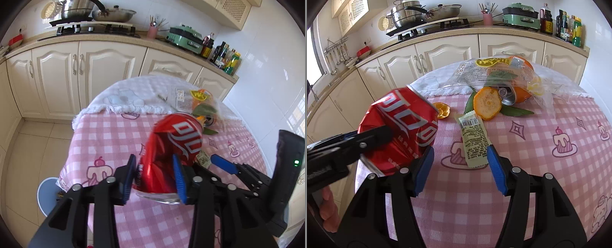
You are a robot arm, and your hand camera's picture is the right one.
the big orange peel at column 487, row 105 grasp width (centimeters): 4.4
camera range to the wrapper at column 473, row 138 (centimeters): 14.6
